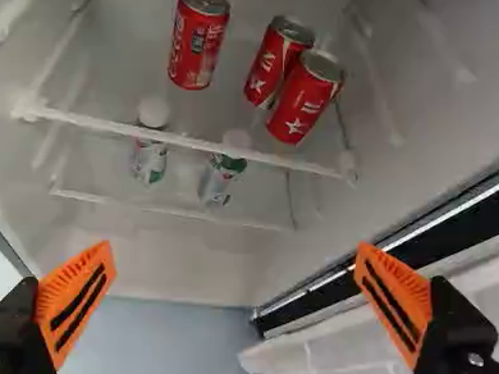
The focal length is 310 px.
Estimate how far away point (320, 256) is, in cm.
44.9
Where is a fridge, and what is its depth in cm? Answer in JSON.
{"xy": [1, 1], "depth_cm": 24.9}
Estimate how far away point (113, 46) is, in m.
0.513
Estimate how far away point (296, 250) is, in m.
0.523
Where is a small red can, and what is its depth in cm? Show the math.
Location: (315, 81)
Endpoints: (277, 139), (330, 55)
Apparent span = √((330 - 277)² + (139 - 55)²) = 99 px
Real span ≈ 10.9 cm
Depth = focal length × real span / apparent span = 310 × 10.9 / 99 = 34.1 cm
